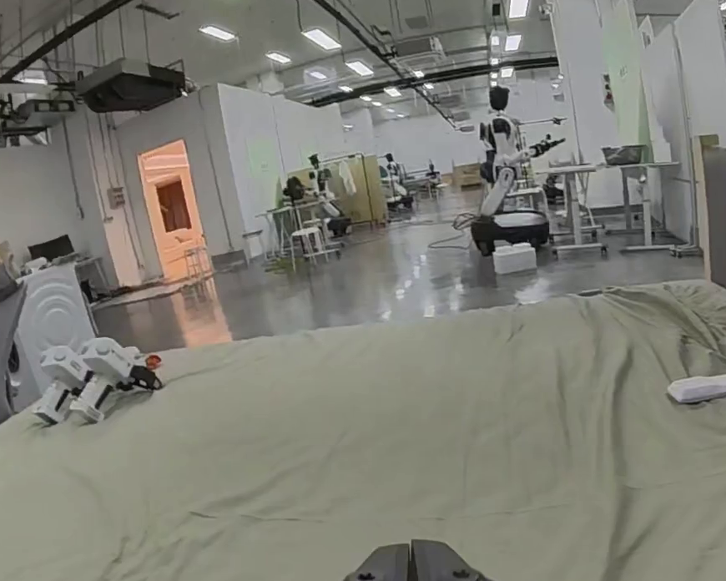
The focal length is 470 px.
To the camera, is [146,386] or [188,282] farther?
[188,282]

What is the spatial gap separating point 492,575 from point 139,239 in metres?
8.44

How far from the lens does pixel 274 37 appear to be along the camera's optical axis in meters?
7.47

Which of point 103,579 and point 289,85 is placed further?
point 289,85

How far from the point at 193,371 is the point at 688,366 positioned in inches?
44.43

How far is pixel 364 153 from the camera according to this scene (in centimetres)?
768.8

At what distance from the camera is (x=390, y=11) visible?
7.57 m

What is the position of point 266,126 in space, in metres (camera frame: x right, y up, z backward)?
(-1.648, 2.762, -7.665)

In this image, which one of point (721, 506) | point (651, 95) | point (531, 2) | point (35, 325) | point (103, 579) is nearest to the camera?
point (721, 506)

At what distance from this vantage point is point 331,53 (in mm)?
7622

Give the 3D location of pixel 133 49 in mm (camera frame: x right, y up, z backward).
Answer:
(-3934, 4099, -6882)

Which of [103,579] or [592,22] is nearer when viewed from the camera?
[103,579]

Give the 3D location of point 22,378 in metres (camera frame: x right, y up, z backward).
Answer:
(-2.173, -0.484, -2.493)

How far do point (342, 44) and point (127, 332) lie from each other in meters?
5.88

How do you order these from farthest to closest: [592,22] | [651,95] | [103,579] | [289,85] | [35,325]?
[289,85] > [592,22] > [651,95] > [35,325] > [103,579]

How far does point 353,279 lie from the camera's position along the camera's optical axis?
4579mm

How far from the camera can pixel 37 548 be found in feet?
1.75

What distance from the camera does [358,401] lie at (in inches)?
32.35

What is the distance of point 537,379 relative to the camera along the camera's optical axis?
2.457ft

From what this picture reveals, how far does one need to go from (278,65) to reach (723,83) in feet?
23.30

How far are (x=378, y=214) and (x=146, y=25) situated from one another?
17.100 feet

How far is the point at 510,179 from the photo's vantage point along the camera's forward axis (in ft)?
13.42

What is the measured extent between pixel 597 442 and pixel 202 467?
59.1 centimetres
